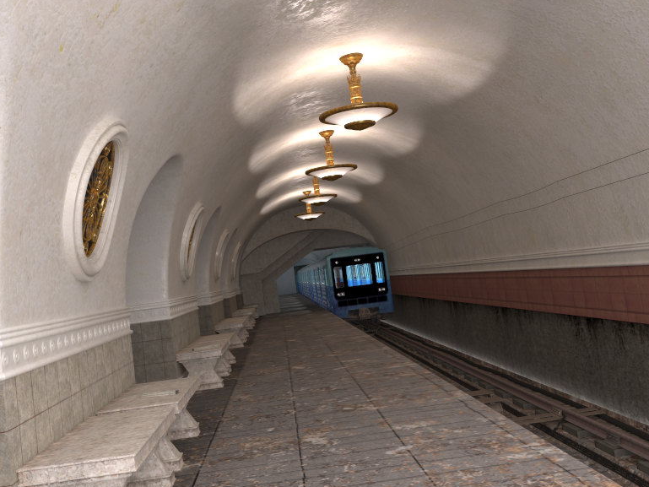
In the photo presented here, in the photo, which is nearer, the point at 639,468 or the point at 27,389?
the point at 27,389

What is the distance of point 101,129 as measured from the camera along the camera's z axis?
515cm

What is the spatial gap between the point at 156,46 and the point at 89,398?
2.62m

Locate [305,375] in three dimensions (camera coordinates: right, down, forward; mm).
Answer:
(-262, 1764, 10125)

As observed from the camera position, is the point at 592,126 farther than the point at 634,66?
Yes

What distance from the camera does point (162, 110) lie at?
22.0 feet

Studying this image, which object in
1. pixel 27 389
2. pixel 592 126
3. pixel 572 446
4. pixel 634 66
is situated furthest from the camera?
pixel 572 446

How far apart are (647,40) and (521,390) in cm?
643

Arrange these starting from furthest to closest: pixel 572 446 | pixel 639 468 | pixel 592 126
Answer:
pixel 572 446, pixel 592 126, pixel 639 468

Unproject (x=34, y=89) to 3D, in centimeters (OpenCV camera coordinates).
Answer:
(-154, -81, 391)

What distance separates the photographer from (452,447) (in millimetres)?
5295

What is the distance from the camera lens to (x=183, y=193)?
978 centimetres

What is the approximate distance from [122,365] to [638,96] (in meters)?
5.52

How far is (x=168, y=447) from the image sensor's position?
18.4 feet

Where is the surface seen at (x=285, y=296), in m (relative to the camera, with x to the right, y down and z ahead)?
(-2.98, 4.06, 57.56)

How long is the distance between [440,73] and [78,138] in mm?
6150

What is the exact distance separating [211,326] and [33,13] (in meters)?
12.6

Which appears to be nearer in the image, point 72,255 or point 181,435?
point 72,255

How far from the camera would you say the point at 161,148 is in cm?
743

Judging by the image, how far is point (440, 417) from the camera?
6.36 m

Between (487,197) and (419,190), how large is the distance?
4.00 meters

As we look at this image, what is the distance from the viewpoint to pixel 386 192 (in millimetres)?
20227

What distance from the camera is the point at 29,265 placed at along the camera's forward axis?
435cm
